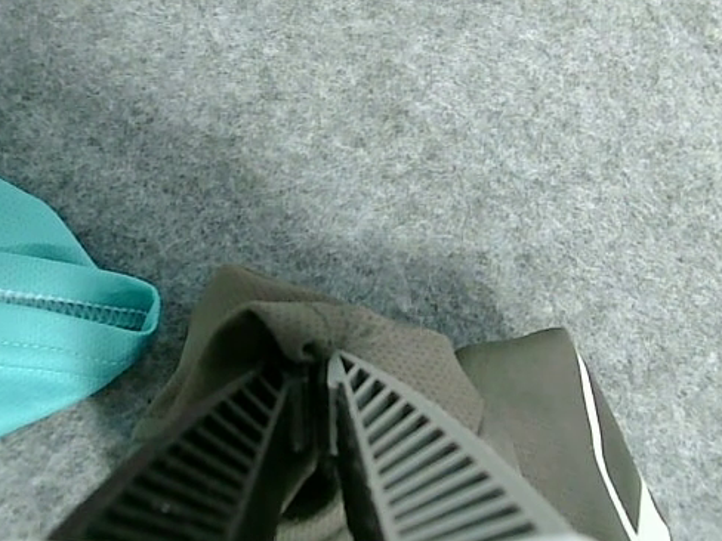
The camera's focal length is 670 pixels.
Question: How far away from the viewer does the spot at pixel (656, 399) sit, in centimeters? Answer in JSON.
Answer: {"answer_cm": 23.9}

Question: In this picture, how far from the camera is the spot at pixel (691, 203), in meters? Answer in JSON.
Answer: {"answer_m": 0.260}

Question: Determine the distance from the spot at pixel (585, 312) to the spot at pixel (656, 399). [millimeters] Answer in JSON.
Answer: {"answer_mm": 39}

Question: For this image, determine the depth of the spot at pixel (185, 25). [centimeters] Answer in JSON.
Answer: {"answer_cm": 20.9}

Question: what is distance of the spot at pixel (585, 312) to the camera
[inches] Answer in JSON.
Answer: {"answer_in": 9.4}

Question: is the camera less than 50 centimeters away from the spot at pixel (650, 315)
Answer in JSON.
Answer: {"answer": true}

